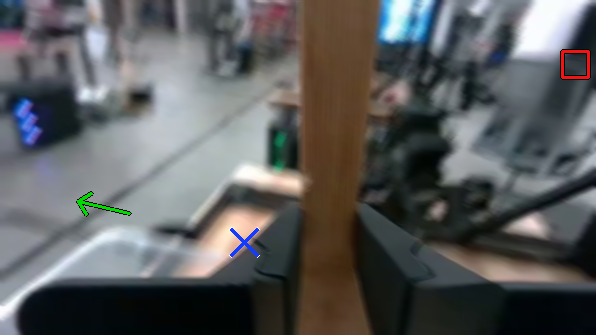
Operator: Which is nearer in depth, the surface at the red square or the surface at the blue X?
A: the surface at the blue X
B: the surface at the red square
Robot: A
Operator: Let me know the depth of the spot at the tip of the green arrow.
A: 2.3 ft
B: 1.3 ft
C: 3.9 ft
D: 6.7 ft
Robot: D
